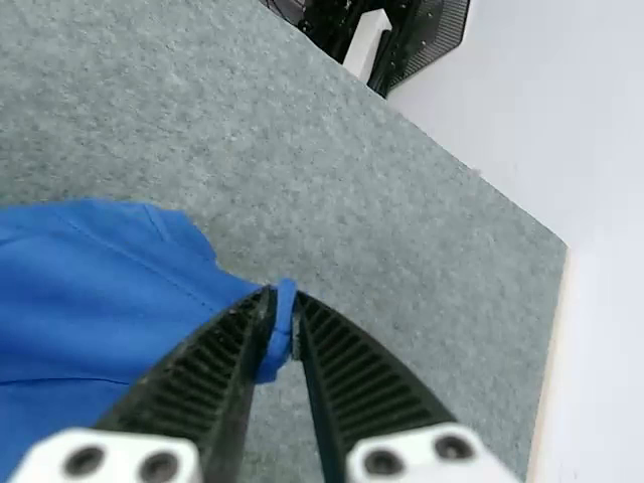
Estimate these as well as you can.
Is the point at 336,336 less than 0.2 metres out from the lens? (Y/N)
Y.
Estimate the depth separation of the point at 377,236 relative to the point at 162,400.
0.330 metres.
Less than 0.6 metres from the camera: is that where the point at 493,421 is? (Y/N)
Y.
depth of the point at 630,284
0.485 metres.
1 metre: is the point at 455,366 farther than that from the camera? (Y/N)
N.
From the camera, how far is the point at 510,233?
0.504 metres.
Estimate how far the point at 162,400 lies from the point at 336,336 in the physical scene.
0.043 metres.
